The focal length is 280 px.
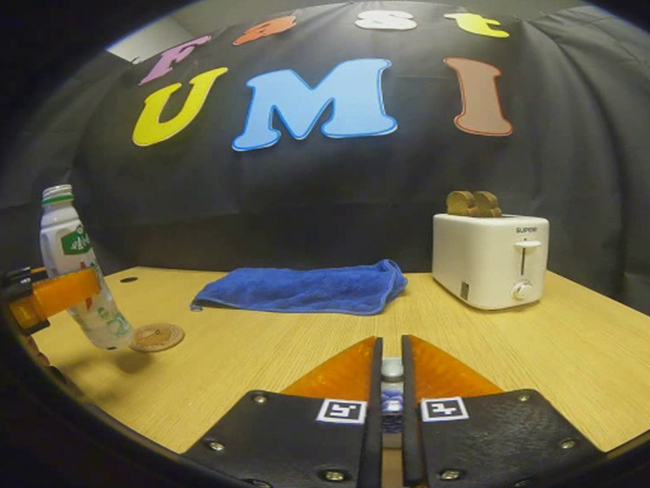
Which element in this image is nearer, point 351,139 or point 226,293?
point 226,293

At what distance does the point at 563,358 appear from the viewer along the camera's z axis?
0.523 ft

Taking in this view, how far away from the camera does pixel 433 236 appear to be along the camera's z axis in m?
0.50

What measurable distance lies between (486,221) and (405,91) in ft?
1.31

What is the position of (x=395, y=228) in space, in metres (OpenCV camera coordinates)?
(0.148, -0.038, 0.546)

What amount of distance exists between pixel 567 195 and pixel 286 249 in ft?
2.21

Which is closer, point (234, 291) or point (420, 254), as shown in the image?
point (234, 291)

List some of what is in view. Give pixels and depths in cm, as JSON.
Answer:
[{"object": "teapot lid", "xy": [391, 369], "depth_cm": 9.9}, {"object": "coaster", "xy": [156, 337], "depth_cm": 29.3}]

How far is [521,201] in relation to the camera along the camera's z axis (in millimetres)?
482

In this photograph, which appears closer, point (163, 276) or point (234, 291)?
point (234, 291)

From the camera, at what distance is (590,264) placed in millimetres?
361

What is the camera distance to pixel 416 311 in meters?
0.36

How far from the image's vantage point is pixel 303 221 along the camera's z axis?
1.895 ft

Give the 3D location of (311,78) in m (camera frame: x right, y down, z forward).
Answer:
(-0.053, -0.447, 0.527)

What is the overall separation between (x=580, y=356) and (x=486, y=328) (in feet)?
0.43

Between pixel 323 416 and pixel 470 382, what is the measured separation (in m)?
0.06

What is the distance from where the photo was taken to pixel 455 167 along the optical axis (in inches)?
19.55

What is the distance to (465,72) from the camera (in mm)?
448
